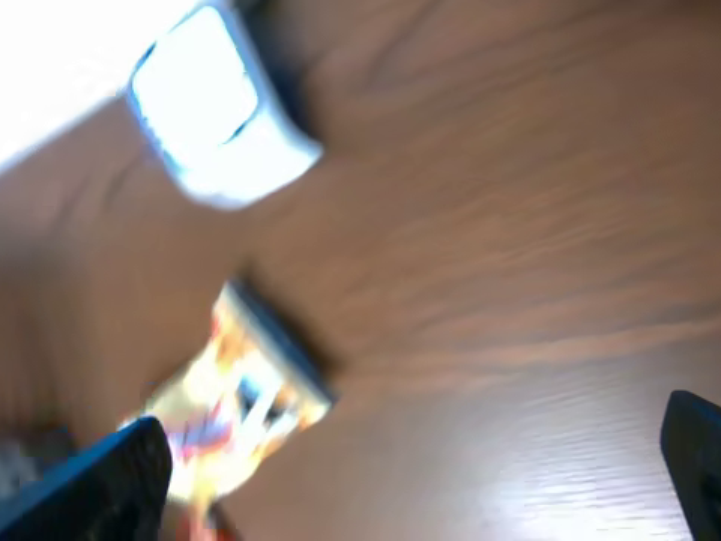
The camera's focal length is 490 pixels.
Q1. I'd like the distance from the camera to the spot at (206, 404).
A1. It's roughly 416 millimetres from the lens.

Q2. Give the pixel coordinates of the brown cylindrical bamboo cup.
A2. I can't tell, because I don't see any brown cylindrical bamboo cup.

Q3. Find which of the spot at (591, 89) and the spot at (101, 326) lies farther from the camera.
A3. Farther: the spot at (101, 326)

